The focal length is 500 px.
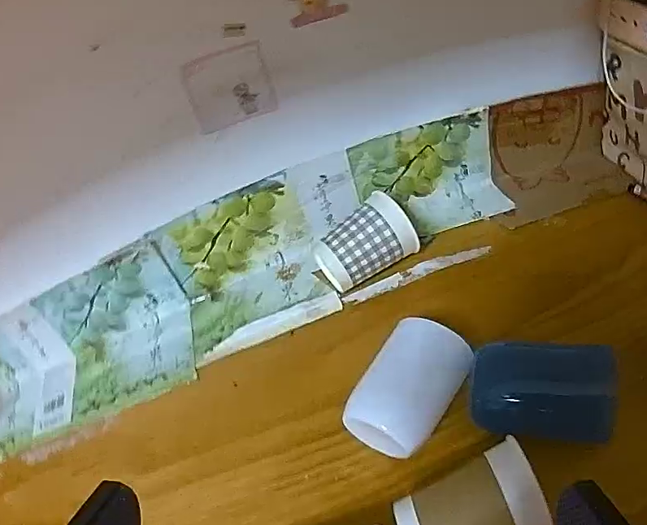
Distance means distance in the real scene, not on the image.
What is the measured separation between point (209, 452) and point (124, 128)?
0.287 meters

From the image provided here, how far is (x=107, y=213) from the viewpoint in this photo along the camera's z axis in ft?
1.454

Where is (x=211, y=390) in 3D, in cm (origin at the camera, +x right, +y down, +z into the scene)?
(-10.1, 11.2, 42.9)

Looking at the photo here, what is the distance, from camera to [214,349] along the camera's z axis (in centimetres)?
46.6

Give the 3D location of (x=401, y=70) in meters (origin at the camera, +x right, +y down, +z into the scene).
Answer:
(0.070, -0.182, 0.441)

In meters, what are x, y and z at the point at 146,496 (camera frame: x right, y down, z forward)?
(-0.149, 0.188, 0.361)

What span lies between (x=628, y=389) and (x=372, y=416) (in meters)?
0.199

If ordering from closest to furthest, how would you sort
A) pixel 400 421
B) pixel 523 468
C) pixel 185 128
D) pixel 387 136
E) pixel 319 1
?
pixel 523 468 → pixel 400 421 → pixel 319 1 → pixel 185 128 → pixel 387 136

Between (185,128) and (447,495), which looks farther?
(185,128)

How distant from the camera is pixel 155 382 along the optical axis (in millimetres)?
456

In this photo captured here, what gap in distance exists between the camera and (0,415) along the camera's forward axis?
1.598ft

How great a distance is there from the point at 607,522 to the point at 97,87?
0.438m

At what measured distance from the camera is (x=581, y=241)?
44.5 cm

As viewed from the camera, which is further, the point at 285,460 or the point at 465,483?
the point at 285,460

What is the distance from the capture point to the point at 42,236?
433mm

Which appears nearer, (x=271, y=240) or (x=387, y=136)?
(x=387, y=136)

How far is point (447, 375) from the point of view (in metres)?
0.326

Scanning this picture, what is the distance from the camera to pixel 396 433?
30.4 cm

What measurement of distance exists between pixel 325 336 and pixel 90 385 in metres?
0.261

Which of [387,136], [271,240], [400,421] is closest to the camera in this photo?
[400,421]

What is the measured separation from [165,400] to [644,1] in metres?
0.615

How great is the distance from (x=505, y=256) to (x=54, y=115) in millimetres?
431

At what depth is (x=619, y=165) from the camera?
50.7 cm
